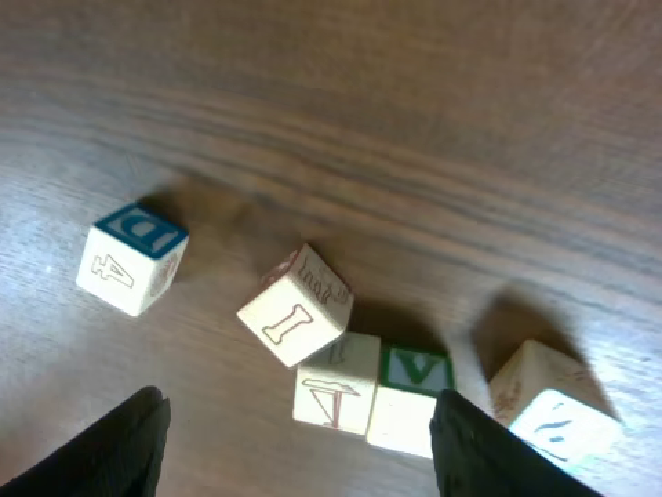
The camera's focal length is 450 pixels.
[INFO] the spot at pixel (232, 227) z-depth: 0.190 m.
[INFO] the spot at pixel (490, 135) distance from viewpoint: 0.161 m.
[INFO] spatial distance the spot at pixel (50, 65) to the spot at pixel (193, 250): 0.097 m.
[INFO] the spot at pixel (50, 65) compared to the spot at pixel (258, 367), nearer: The spot at pixel (50, 65).
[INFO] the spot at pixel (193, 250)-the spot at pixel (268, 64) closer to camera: The spot at pixel (268, 64).
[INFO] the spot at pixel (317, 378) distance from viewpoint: 0.175 m.
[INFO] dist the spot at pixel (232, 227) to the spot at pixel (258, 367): 0.072 m.
